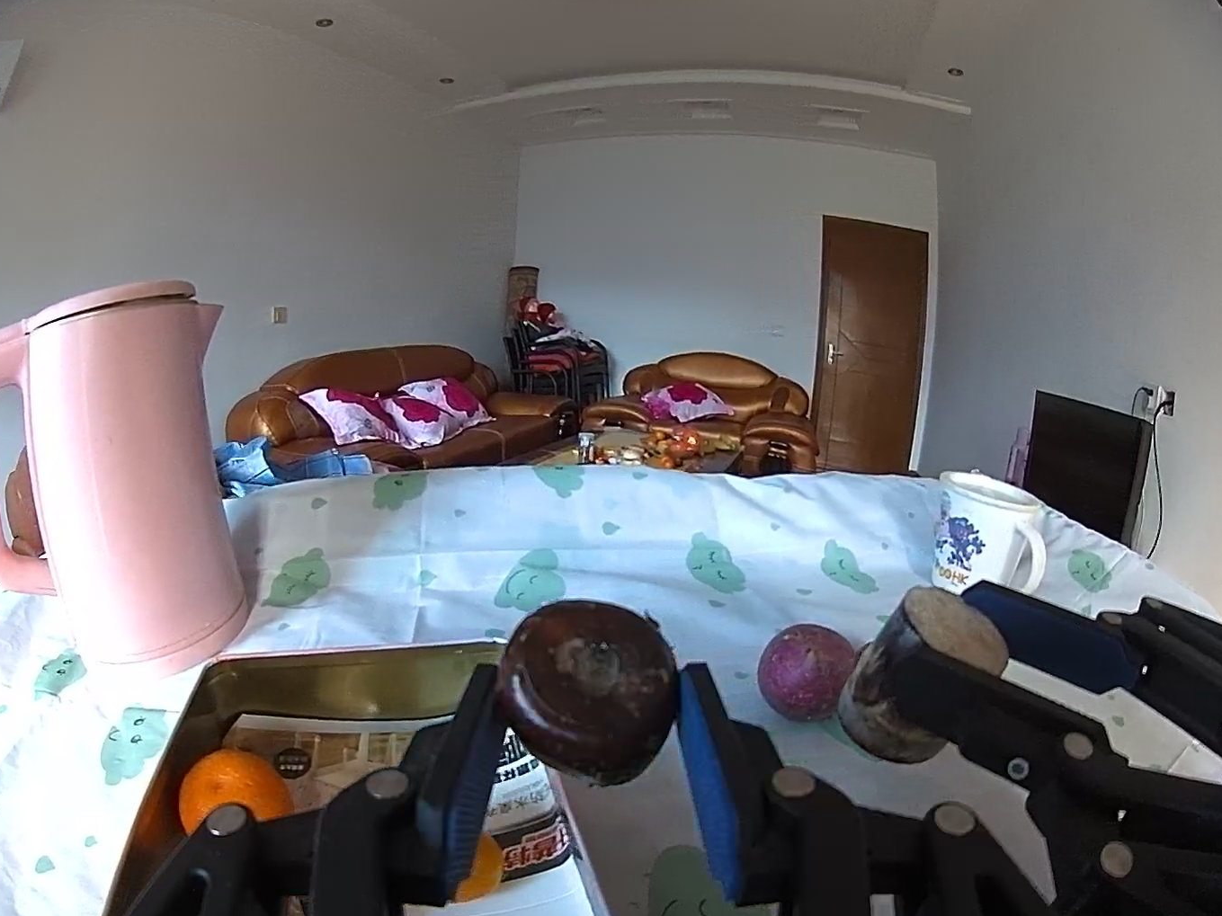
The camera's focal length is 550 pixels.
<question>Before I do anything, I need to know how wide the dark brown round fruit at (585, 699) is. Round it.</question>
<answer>About 4 cm, judging by the image.</answer>
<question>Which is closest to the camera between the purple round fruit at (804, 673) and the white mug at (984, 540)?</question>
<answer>That's the purple round fruit.</answer>
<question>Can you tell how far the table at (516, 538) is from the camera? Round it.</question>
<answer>Around 42 cm.</answer>
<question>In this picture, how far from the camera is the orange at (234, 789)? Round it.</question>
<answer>15 cm, roughly.</answer>
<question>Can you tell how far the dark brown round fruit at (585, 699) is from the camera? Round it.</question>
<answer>10 cm from the camera.</answer>
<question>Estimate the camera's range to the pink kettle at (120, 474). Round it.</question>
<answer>That's 22 cm.</answer>
